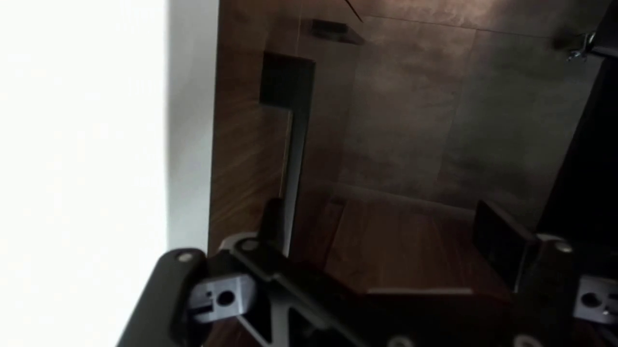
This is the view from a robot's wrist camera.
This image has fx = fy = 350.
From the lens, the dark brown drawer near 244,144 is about 23 cm away.
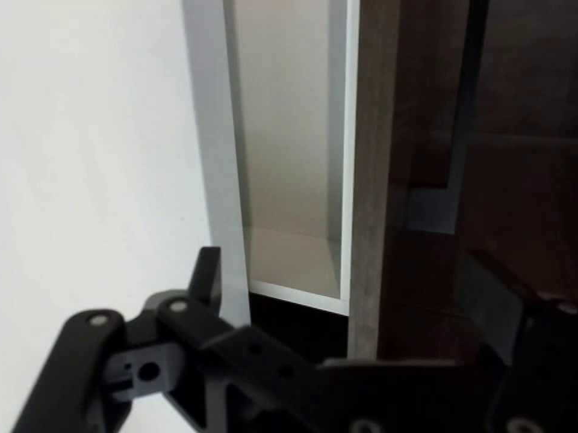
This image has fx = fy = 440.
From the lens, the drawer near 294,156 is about 39 cm away.
